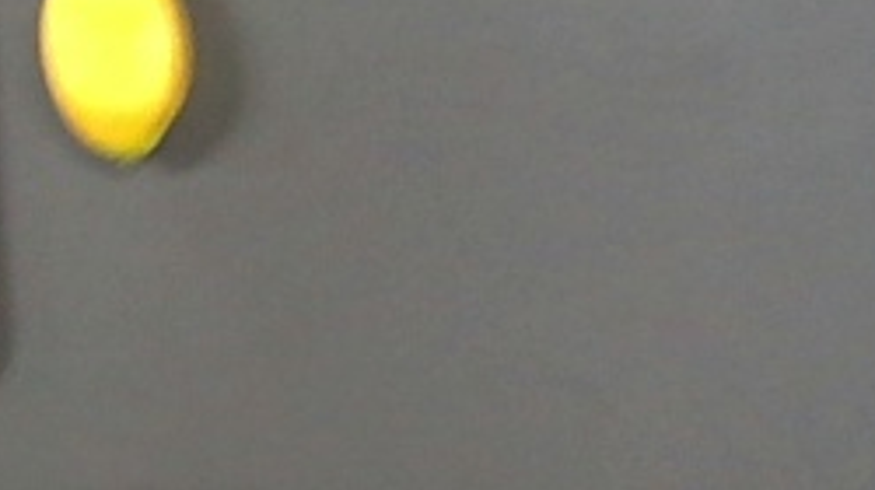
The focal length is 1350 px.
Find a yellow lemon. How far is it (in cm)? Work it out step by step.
Pixel: (117, 26)
Edges: (40, 50), (190, 50)
Span in the image = 190 - 40 = 150 px
Physical span ~ 6.0 cm
Depth = focal length * physical span / span in the image = 1350 * 6.0 / 150 = 54.0 cm
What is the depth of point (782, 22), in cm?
56.3
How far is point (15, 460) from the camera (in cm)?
60.5
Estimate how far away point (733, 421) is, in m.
0.59
